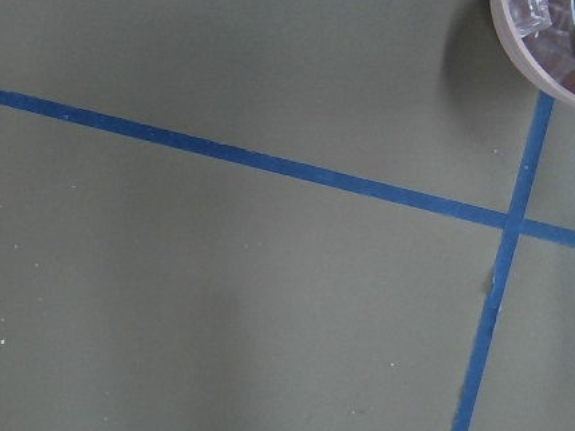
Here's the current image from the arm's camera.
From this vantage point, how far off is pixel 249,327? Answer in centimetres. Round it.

39 cm

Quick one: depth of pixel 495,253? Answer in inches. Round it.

15 in

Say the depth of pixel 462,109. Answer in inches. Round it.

15 in

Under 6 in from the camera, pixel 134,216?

no

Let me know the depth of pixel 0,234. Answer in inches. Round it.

15 in

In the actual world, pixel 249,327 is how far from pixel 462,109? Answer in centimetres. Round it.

19 cm

